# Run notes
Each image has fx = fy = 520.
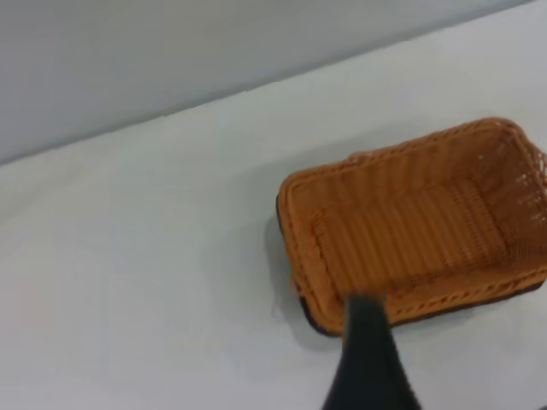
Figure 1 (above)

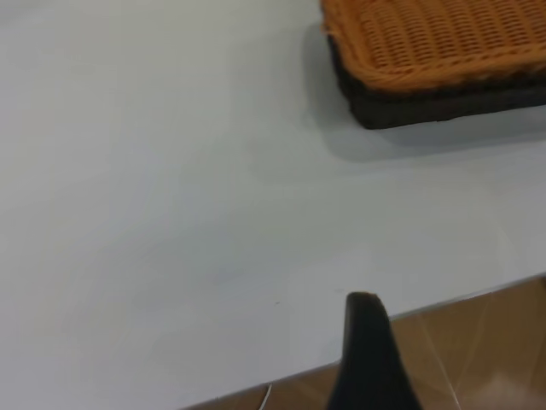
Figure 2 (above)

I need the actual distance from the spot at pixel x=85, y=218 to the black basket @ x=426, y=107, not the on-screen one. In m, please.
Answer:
Around 0.356 metres.
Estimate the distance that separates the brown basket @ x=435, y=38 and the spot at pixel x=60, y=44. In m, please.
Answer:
Around 0.436 metres.
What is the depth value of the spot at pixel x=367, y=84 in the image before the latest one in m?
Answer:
Around 0.843 metres.
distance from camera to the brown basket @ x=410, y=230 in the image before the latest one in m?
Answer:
Around 0.698 metres.
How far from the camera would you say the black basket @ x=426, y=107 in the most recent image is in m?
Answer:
Around 0.507 metres.
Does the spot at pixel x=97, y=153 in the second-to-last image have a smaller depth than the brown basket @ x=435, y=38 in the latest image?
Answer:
No.
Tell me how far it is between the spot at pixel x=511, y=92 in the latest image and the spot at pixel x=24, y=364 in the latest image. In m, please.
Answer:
Around 0.509 metres.
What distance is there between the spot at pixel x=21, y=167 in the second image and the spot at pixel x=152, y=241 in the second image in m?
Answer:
Around 0.170 metres.
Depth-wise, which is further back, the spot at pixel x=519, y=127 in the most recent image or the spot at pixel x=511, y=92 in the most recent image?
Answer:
The spot at pixel x=519, y=127 in the most recent image.
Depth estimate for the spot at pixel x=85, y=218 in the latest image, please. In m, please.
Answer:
Around 0.534 metres.
